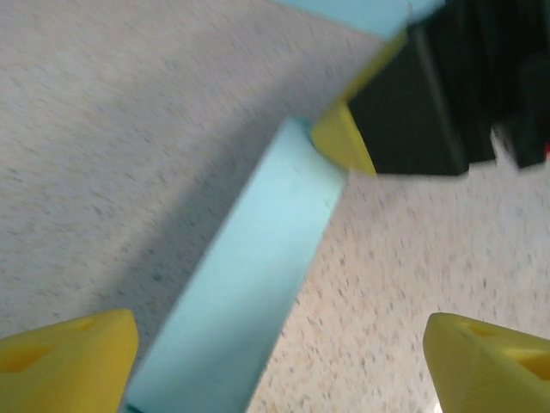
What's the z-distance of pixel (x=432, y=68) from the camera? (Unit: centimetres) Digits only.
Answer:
11.9
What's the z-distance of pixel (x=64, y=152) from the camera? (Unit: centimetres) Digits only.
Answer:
28.2
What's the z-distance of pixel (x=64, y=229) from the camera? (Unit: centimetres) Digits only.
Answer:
25.2
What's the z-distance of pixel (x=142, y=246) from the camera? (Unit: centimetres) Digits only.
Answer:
25.0
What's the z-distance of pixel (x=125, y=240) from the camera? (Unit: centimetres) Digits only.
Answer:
25.1
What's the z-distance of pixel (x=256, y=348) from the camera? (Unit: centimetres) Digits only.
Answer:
13.0
